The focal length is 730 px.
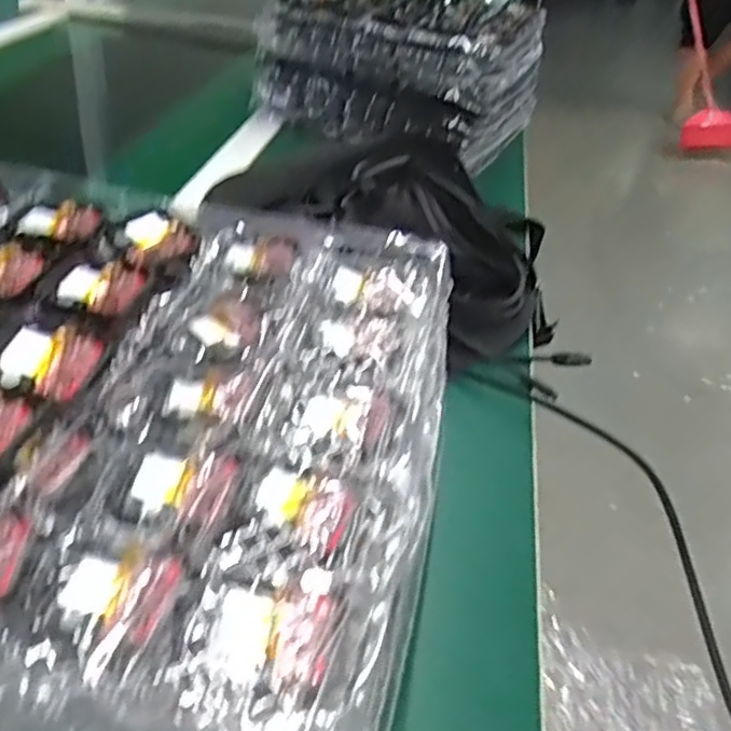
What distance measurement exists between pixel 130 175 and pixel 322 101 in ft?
2.426

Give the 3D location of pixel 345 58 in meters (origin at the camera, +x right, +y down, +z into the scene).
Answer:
(-0.023, -0.350, 0.825)

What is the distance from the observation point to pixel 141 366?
0.305 m

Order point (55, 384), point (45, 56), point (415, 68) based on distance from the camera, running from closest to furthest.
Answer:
point (55, 384)
point (415, 68)
point (45, 56)

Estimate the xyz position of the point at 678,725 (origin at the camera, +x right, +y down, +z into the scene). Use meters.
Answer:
(0.440, 0.505, 1.028)

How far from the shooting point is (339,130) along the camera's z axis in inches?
34.30

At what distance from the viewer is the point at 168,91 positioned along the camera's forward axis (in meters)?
1.347

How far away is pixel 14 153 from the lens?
143.8 cm

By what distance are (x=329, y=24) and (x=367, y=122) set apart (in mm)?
114

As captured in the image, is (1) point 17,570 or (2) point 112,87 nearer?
(1) point 17,570

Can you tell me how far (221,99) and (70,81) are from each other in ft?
0.976

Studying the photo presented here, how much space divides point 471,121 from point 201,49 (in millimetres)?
683

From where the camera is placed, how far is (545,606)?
118.6 centimetres

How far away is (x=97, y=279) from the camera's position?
1.072 feet

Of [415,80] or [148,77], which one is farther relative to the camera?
[148,77]

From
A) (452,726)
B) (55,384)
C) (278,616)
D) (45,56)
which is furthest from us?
(45,56)

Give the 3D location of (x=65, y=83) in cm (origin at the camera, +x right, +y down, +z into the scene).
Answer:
(-56.6, -53.2, 136.6)

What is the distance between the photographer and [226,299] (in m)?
0.346

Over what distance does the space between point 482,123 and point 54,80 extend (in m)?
0.939

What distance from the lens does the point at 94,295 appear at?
0.320 m

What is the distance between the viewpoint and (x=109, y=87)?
4.482ft

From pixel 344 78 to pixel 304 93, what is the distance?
2.35 inches

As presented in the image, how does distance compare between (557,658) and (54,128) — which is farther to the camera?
(54,128)
